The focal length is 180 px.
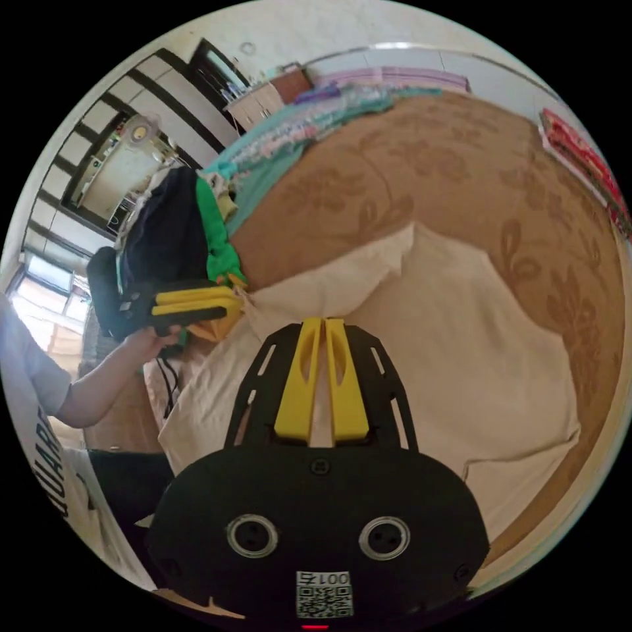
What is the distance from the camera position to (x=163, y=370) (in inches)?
16.81

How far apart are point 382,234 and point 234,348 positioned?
1.186 feet

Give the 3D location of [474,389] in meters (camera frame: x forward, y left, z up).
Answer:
(0.183, -0.209, -0.089)

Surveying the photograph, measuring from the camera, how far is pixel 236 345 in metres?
0.357

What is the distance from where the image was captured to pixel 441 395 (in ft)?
0.660

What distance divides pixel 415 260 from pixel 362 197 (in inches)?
7.70

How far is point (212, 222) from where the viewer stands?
485 millimetres

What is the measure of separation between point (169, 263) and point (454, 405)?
61.8 centimetres

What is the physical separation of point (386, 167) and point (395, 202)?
143 mm

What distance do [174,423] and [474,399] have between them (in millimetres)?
652

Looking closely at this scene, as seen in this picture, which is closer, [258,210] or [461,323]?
[461,323]

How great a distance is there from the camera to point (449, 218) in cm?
25.1

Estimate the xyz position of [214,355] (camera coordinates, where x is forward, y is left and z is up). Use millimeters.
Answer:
(373, 231, -72)

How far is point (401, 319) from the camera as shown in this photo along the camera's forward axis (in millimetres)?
250

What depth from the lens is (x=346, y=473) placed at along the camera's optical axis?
0.142 ft

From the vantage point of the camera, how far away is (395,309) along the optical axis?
0.258m

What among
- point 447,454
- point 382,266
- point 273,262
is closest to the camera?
point 447,454

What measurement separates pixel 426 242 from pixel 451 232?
0.181 feet

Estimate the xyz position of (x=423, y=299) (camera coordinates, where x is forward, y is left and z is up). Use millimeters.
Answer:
(244, -155, 34)

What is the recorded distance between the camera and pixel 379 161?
352mm

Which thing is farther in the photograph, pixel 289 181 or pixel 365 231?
pixel 289 181

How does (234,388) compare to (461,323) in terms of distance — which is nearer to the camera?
(461,323)

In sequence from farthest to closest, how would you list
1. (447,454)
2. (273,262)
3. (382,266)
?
(273,262) → (382,266) → (447,454)
